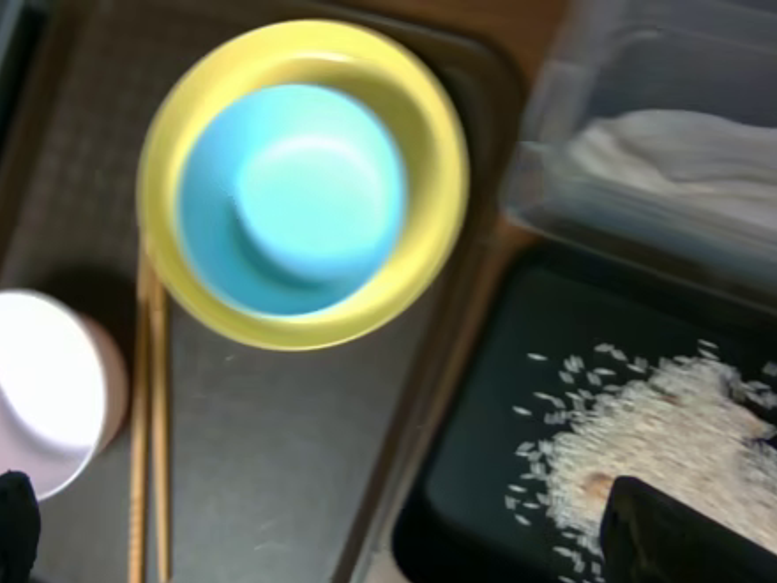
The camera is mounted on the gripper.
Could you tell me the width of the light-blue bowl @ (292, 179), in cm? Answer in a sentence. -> The real width of the light-blue bowl @ (292, 179) is roughly 11.9 cm.
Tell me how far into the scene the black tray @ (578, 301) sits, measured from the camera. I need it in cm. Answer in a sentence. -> In this image, the depth of the black tray @ (578, 301) is roughly 30.9 cm.
